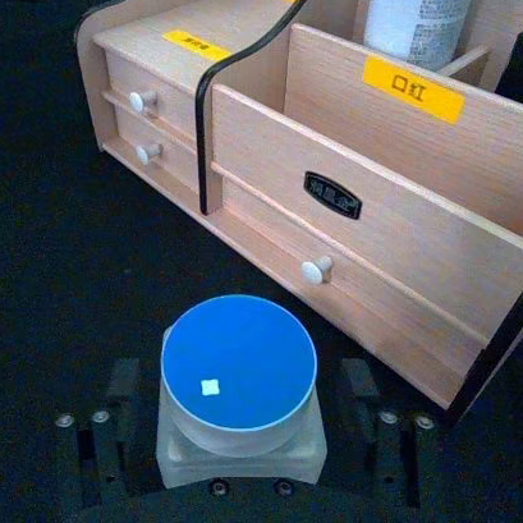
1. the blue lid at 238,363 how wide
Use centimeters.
Looks like 5.3 centimeters.
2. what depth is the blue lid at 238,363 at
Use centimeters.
The depth is 17.2 centimeters.
